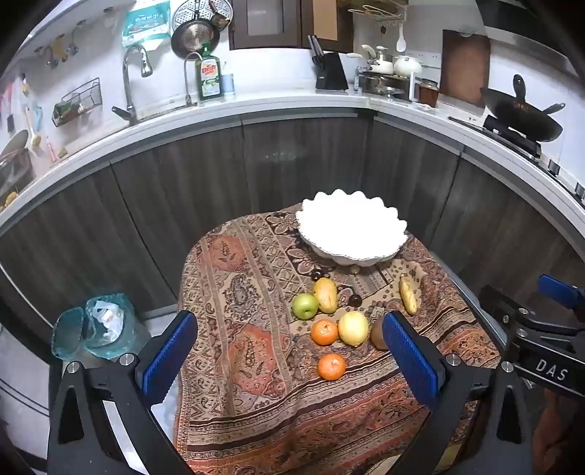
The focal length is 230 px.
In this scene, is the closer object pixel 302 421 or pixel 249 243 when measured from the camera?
pixel 302 421

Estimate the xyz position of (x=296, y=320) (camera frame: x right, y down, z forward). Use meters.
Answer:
(0.012, 0.138, 0.411)

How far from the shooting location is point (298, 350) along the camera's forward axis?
364 millimetres

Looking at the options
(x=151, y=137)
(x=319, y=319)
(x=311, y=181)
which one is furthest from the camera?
(x=311, y=181)

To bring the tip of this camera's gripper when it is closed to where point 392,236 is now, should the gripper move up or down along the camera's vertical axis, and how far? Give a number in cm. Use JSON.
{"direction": "up", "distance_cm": 6.6}

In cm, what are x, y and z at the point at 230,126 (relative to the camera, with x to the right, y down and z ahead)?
(-16.4, -33.6, 54.3)

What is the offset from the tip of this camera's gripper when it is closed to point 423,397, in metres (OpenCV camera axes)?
(0.052, 0.023, -0.069)

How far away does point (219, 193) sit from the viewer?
663 millimetres

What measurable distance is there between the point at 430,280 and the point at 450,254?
193 millimetres

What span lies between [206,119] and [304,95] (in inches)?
11.22

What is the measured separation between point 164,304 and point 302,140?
0.857 meters

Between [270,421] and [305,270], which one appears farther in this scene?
[305,270]

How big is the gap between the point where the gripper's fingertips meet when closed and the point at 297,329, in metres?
0.291

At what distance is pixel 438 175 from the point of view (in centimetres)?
49.1

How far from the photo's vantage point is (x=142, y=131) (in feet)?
1.417

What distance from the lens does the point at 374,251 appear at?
535 mm

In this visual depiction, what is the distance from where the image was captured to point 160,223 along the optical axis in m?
0.637

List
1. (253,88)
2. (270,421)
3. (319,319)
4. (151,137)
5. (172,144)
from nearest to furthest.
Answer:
(270,421) → (319,319) → (151,137) → (172,144) → (253,88)

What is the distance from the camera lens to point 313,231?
0.578 metres

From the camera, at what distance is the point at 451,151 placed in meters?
0.420

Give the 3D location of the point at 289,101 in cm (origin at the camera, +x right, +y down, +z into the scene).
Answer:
(-0.1, -41.3, 53.7)

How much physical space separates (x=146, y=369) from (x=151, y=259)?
2.558 feet

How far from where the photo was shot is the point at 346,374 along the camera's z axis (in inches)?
12.81

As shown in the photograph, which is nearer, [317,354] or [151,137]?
[317,354]

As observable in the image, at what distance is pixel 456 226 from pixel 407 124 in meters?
0.323

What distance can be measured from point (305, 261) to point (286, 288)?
92 mm

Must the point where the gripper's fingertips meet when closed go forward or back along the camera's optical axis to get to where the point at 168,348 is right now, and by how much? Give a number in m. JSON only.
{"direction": "back", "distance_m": 0.053}
